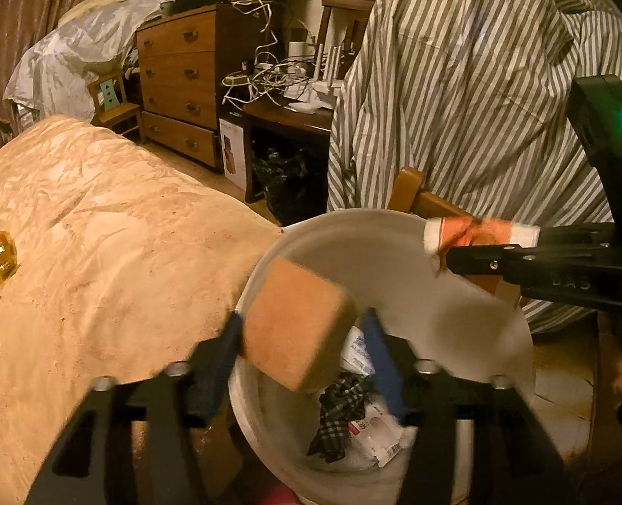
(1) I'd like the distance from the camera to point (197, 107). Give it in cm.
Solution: About 101.2 centimetres.
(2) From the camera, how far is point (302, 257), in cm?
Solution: About 22.6 centimetres.
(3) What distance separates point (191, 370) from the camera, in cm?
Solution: About 7.8 centimetres.
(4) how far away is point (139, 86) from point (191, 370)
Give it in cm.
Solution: About 186.9 centimetres.
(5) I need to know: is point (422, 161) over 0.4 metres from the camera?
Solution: Yes.
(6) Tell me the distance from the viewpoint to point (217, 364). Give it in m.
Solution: About 0.085 metres.
